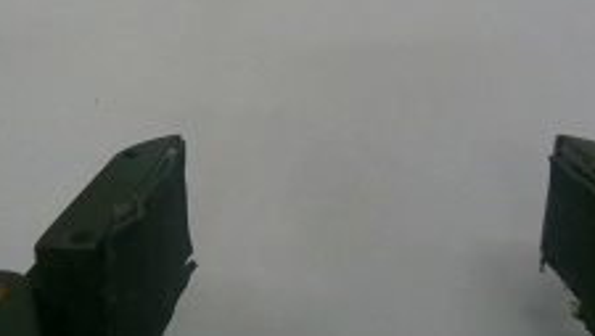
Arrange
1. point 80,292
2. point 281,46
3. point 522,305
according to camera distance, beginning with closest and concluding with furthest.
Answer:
point 80,292
point 522,305
point 281,46

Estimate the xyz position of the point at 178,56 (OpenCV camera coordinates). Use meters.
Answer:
(-0.035, -0.033, 0.168)

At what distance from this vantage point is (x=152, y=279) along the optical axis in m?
0.077

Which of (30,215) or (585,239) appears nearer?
(585,239)

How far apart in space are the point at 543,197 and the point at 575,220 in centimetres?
4.2

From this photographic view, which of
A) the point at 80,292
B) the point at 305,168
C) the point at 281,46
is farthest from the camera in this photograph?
the point at 281,46

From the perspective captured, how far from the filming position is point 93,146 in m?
0.158

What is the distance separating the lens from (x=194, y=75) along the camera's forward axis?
163 mm

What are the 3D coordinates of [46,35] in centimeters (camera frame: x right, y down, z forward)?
(-8.0, -4.2, 18.3)

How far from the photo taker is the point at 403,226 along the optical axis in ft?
0.426

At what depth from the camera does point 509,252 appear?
0.123 metres

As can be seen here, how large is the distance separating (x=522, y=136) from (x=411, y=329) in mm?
53

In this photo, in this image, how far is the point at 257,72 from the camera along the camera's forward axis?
0.160 metres

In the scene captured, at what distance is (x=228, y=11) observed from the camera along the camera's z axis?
174mm

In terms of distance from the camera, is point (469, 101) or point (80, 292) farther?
point (469, 101)

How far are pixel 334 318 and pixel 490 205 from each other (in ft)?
0.141

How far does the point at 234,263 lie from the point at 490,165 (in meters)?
0.064

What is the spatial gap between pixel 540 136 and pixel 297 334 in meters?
0.073

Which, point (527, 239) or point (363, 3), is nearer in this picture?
point (527, 239)

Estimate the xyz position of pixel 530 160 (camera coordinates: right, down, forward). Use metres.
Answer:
(0.054, -0.002, 0.132)

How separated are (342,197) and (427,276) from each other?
2.7 centimetres

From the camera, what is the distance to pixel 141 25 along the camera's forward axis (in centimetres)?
17.7

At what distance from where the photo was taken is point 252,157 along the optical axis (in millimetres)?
147
